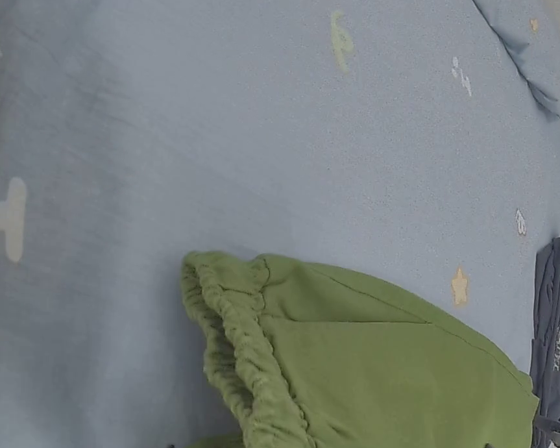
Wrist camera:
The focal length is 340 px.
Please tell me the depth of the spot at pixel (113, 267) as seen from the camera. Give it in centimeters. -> About 12.3 cm
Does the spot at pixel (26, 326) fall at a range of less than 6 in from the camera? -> Yes
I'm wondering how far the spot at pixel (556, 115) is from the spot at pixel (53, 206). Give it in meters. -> About 0.934 m
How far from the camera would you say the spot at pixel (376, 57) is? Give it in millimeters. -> About 243 mm
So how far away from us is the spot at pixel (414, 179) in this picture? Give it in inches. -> About 9.8 in
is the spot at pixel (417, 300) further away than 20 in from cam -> No
